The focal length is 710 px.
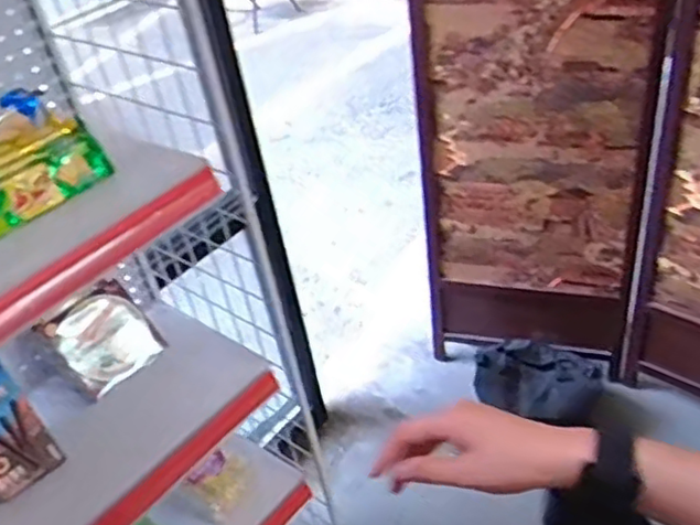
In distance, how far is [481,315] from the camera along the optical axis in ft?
5.962

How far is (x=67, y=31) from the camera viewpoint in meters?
0.873

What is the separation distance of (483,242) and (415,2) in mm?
574

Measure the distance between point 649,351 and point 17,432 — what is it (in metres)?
1.405

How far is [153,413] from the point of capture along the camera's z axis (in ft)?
3.364

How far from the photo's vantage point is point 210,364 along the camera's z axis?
3.500 ft

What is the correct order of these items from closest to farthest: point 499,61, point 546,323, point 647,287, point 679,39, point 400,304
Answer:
point 679,39 < point 499,61 < point 647,287 < point 546,323 < point 400,304

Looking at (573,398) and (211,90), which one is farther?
(573,398)

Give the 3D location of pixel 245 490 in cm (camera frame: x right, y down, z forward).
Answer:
(-16.4, 35.8, 112.7)

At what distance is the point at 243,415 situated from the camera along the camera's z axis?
3.183ft

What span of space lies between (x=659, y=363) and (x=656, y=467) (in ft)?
4.548

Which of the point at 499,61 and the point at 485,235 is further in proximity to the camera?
the point at 485,235

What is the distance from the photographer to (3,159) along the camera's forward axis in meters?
0.786

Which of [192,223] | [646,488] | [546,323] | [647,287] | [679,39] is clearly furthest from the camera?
[546,323]

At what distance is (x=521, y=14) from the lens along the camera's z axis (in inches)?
52.91

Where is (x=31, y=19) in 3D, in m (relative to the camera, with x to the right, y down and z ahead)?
(-0.399, -0.305, 0.903)

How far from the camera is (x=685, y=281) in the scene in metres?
1.551

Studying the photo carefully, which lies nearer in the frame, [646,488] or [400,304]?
[646,488]

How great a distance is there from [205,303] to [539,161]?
814 mm

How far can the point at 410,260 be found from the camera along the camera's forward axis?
86.43 inches

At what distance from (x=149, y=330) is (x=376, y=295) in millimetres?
1224

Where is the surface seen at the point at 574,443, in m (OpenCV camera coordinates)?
(0.148, 0.119, 0.468)

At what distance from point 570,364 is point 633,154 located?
528 millimetres
